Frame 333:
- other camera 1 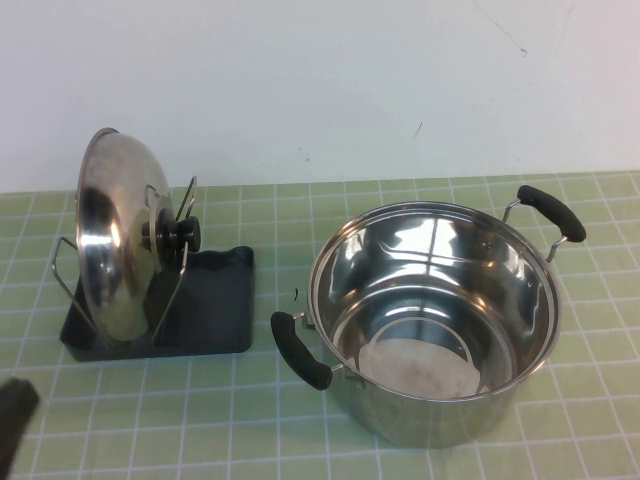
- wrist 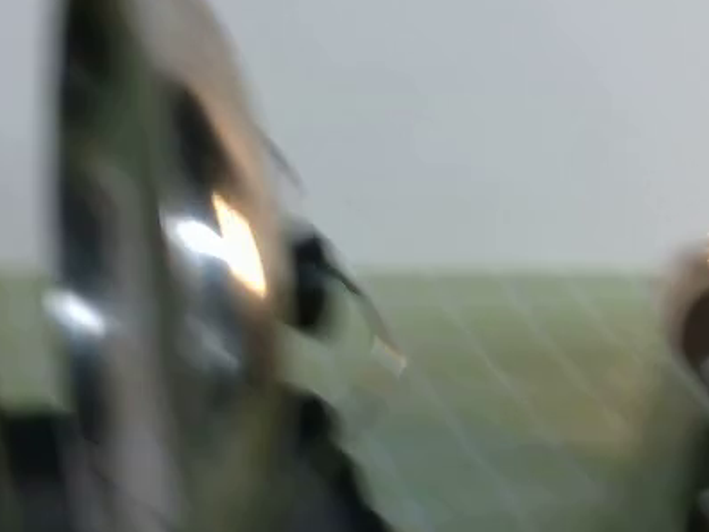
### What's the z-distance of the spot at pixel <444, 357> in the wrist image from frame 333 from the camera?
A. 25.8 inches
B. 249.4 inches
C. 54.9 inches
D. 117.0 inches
A

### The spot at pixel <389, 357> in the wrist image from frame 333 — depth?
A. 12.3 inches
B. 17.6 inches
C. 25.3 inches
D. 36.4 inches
C

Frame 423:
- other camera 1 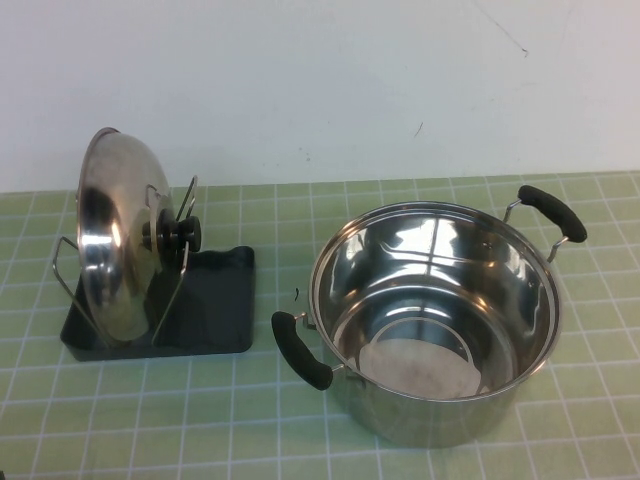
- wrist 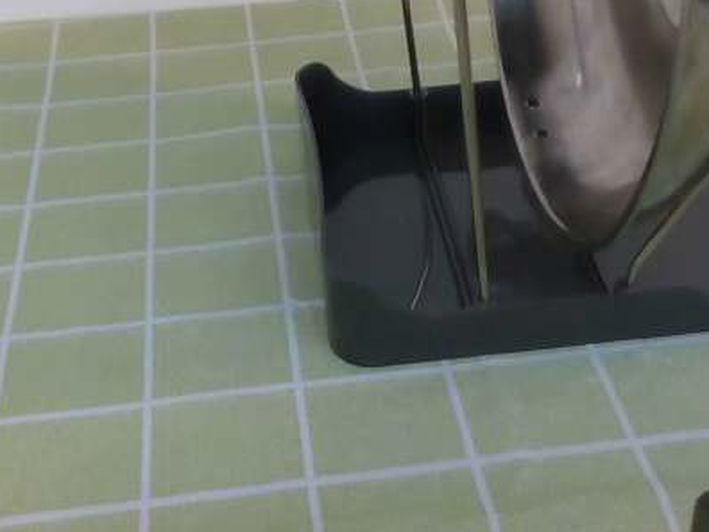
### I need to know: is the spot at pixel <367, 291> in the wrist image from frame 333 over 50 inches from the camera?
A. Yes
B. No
B

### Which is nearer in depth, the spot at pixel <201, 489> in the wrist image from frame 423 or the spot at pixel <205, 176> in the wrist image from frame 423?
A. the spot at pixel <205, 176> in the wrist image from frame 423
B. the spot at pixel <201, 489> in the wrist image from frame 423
B

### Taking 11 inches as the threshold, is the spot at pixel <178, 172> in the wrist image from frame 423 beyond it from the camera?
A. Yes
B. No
A

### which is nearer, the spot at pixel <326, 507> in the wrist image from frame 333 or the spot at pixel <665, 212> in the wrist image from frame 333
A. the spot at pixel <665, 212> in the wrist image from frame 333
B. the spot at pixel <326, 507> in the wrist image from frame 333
B

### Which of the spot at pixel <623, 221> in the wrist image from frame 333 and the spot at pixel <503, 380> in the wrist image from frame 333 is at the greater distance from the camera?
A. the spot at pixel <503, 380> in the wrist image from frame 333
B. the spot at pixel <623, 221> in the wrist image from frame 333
B

